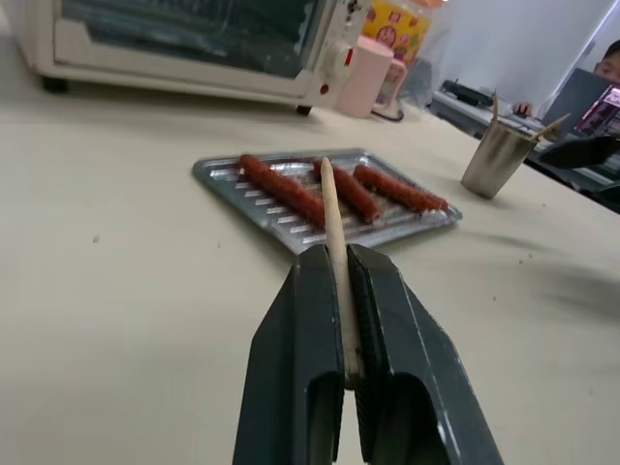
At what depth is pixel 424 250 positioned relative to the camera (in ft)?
1.020

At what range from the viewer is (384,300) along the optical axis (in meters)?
0.070

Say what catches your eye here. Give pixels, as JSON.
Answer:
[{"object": "screen", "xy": [591, 102]}]

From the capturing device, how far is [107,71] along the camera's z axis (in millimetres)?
306

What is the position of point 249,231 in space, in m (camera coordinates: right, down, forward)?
(-0.037, -0.002, 0.248)

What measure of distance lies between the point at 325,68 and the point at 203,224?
0.323 metres

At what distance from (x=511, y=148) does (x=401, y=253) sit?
0.893 ft

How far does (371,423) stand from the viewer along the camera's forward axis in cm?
6.5

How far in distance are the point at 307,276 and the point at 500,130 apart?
47.5cm

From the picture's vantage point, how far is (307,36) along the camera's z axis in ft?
1.422

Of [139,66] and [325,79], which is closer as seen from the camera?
[139,66]

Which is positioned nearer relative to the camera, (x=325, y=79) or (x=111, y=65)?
(x=111, y=65)

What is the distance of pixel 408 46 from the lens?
68.1 cm

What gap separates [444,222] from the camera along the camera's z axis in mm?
359

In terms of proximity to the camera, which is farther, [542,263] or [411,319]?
[542,263]

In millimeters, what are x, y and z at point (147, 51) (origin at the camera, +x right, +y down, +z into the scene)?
(-132, -153, 316)

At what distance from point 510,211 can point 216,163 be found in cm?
37.5

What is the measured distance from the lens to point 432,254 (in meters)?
0.311
